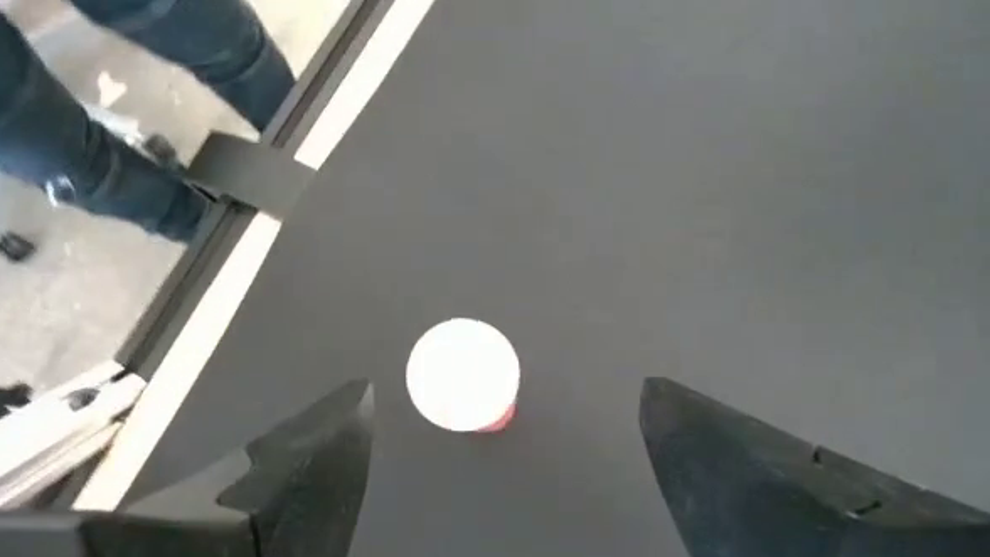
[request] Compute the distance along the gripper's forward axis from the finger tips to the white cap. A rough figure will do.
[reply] About 2 cm.
